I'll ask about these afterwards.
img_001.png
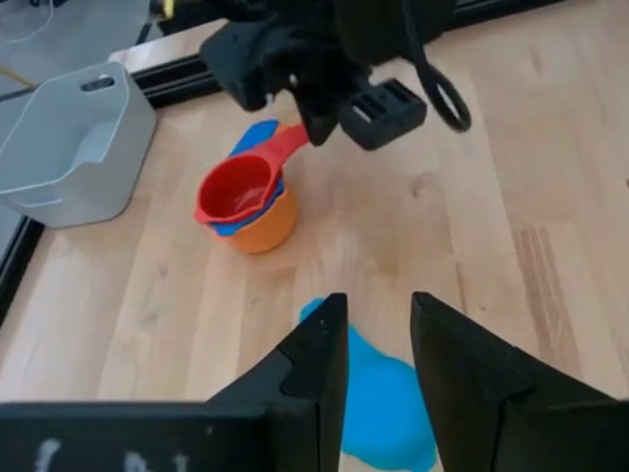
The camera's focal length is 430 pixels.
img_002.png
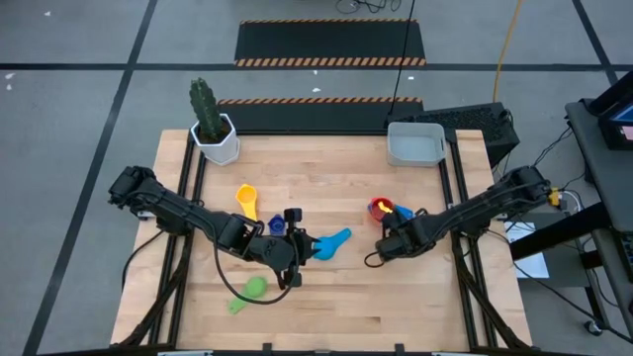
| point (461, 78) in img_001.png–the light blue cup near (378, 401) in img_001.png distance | 338 mm. |
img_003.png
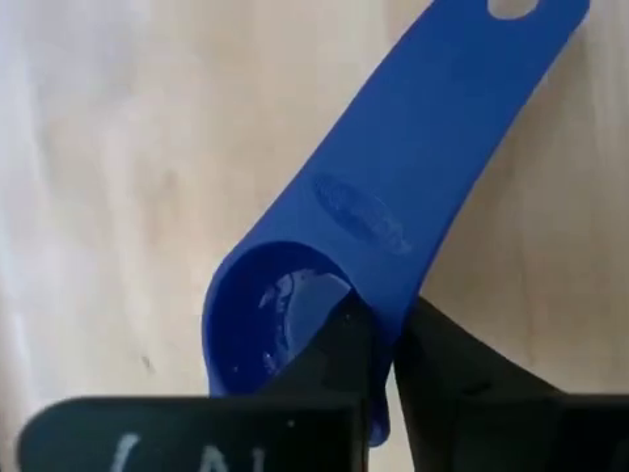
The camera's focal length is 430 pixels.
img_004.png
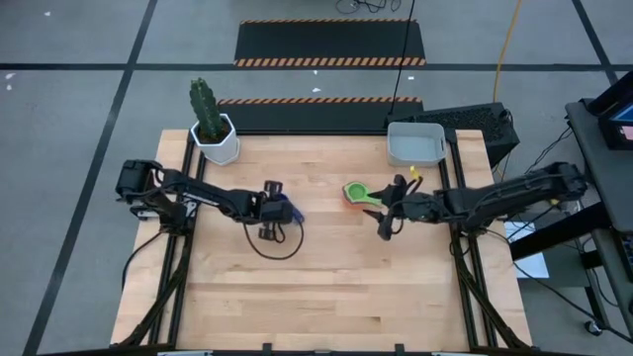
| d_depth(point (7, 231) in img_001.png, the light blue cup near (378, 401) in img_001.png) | 1841 mm. |
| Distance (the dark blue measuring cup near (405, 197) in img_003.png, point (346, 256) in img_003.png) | 18 mm. |
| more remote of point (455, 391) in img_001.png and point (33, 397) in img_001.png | Point (33, 397) in img_001.png. |
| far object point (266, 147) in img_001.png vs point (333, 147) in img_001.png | Point (333, 147) in img_001.png. |
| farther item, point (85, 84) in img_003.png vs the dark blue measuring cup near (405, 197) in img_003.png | Point (85, 84) in img_003.png. |
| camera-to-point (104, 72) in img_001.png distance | 561 mm. |
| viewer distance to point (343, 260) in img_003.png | 94 mm. |
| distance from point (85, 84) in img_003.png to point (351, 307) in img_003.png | 175 mm. |
